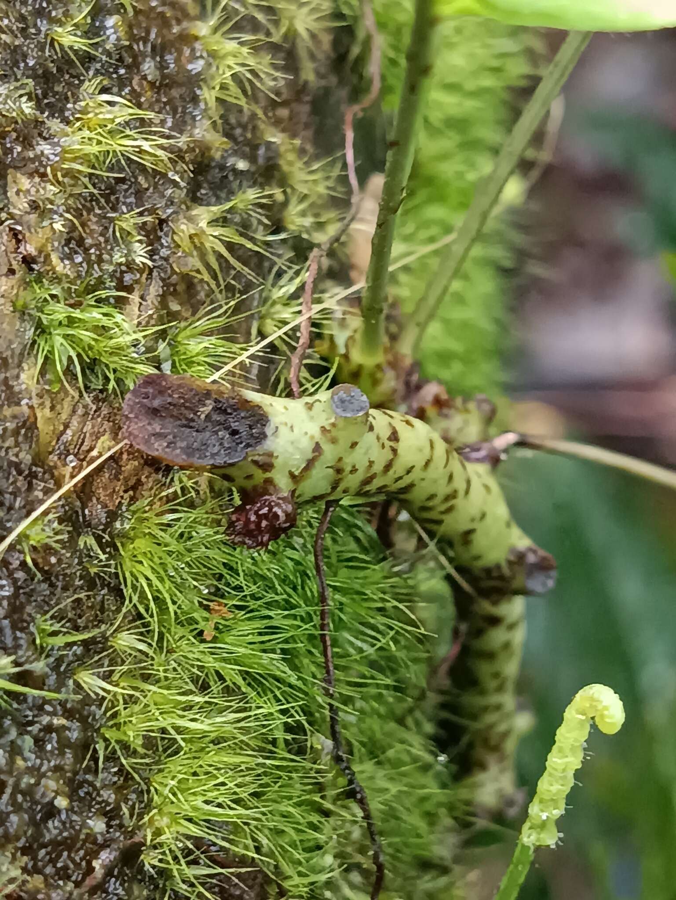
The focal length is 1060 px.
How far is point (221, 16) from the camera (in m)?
0.107
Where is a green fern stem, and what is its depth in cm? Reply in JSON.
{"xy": [490, 191], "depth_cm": 11.0}
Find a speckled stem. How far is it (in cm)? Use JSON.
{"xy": [336, 464], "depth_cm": 9.2}
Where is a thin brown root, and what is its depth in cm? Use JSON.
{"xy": [307, 301], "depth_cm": 10.7}
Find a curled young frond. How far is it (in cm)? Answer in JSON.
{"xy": [569, 760], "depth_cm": 8.6}
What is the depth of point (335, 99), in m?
0.125
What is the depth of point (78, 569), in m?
0.099
